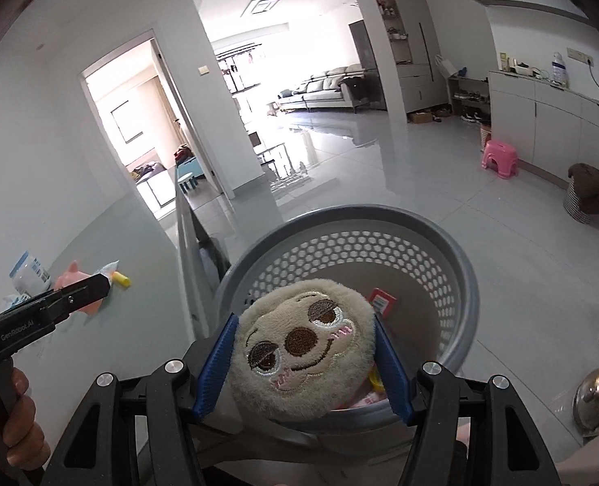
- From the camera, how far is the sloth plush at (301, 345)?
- ~0.10 meters
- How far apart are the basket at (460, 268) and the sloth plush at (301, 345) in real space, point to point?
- ~0.18 meters
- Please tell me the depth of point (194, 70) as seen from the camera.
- ~1.69 meters
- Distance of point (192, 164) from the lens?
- ~3.25 meters
